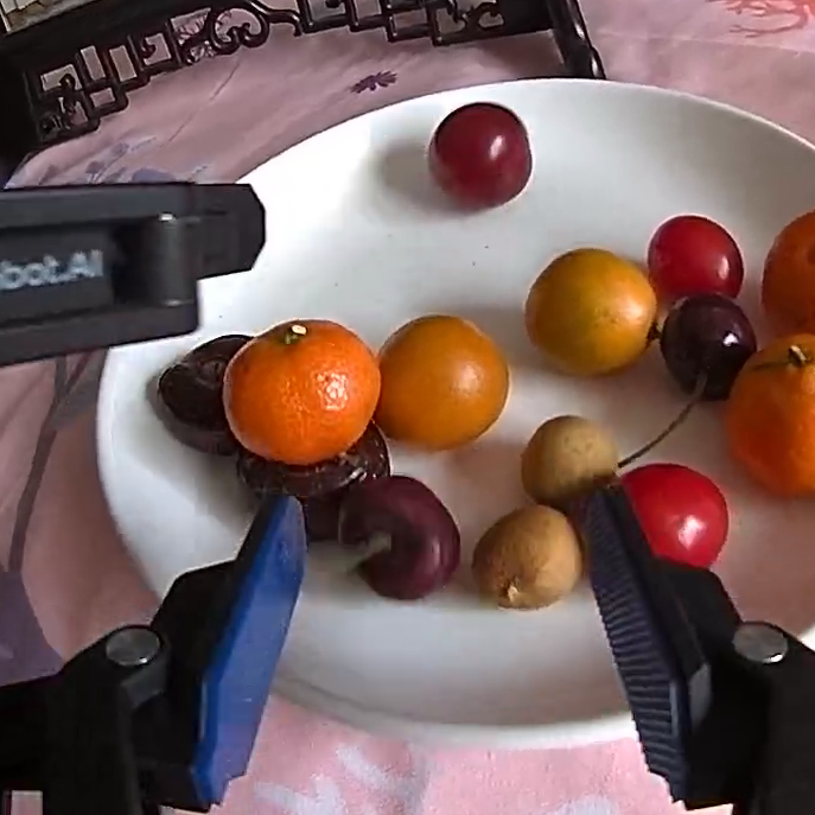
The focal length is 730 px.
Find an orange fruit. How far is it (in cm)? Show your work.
Pixel: (305, 384)
Opposite edges: (223, 392), (379, 392)
Size in the image = 379 - 223 = 156 px
Actual size ≈ 3.8 cm
Depth = focal length · actual size / size in the image = 730 · 3.8 / 156 = 17.8 cm
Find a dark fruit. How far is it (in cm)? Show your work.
Pixel: (476, 154)
Opposite edges: (472, 103), (486, 206)
Size in the image = √((486 - 472)² + (206 - 103)²) = 104 px
Actual size ≈ 4.0 cm
Depth = focal length · actual size / size in the image = 730 · 4.0 / 104 = 28.1 cm
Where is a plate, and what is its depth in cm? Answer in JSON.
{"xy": [371, 250], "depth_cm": 27.8}
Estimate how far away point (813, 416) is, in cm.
15.6
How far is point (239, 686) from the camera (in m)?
0.08
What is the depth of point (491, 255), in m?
0.27
